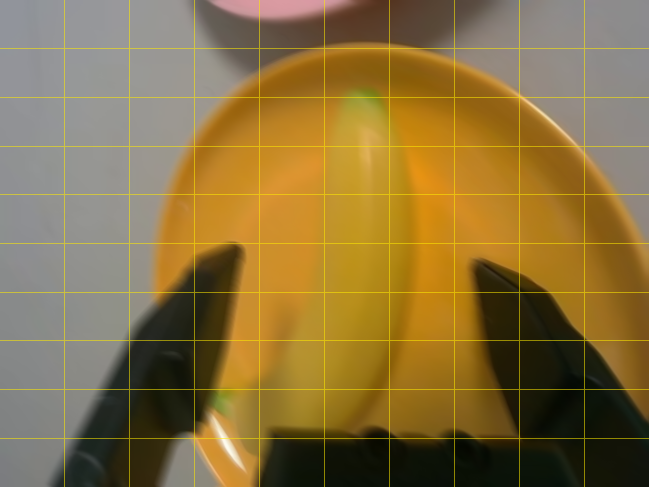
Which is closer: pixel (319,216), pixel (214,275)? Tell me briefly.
Going with pixel (214,275).

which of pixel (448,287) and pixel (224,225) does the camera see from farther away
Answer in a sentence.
Pixel (224,225), it's more distant.

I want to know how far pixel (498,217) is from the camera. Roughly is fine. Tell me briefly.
Close to 12 cm.

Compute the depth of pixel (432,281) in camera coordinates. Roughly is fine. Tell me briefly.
Depth: 14 cm.

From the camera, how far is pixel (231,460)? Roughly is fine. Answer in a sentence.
It's 18 cm away.

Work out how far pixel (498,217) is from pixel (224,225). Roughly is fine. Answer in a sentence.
I'd say 11 cm.

